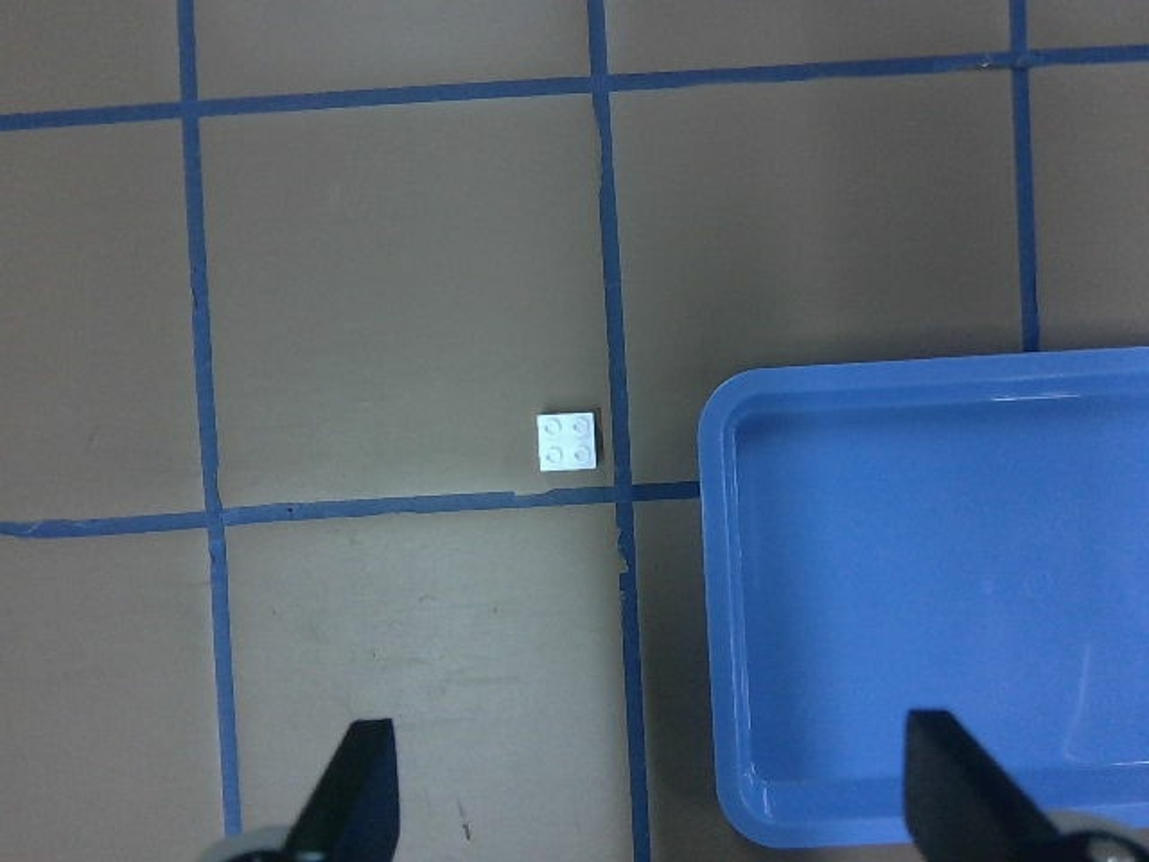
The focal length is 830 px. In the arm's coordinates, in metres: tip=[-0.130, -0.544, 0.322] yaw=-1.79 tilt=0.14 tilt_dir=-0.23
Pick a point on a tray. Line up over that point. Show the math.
Tray: pixel (927, 525)
Going straight down, the gripper lands at: (605, 549)
Offset right in the picture ~ 0.187 m
Offset up in the picture ~ 0.011 m
Picture right, in the arm's axes = (cos(yaw), sin(yaw)) = (cos(-1.79), sin(-1.79)) = (-0.217, -0.976)
Picture up, in the arm's axes = (-sin(yaw), cos(yaw)) = (0.976, -0.217)
Move = offset right * picture right + offset up * picture up = 0.187 * (-0.217, -0.976) + 0.011 * (0.976, -0.217) = (-0.030, -0.185) m
Target = tip + move = (-0.130, -0.544) + (-0.030, -0.185) = (-0.160, -0.729) m
Distance to move = sqrt((-0.030)**2 + (-0.185)**2) = 0.187 m
Lined up to begin with (within 0.02 m)? 0.187 >= 0.02, so no
